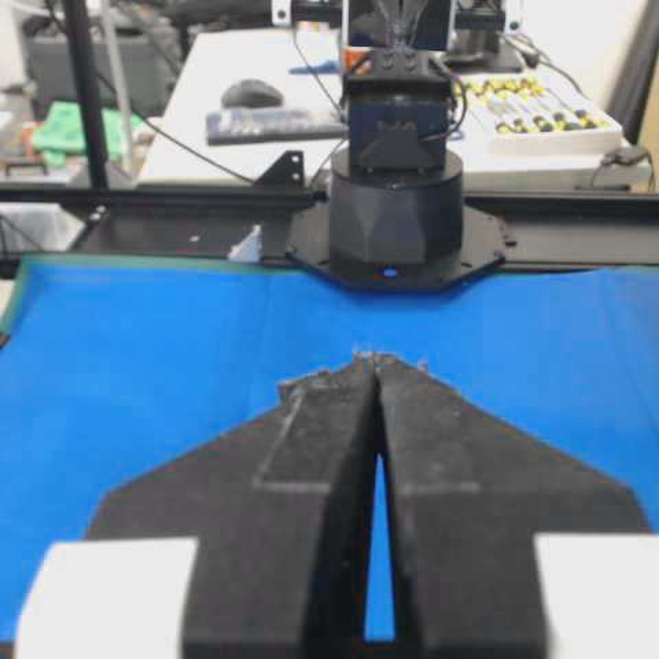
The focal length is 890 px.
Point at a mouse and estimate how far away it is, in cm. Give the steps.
Position in the image: (253, 92)
Edge pixels: (222, 94), (280, 92)
Span in pixels = √((280 - 222)² + (94 - 92)²) = 58 px
Physical span ≈ 8.3 cm
Depth = focal length × physical span / span in pixels = 890 × 8.3 / 58 = 127.4 cm
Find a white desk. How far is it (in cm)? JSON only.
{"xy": [218, 153], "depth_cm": 113.0}
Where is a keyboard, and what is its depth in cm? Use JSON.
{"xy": [275, 126], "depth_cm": 118.7}
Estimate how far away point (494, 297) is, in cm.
78.1
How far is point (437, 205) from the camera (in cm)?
77.6
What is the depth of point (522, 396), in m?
0.657
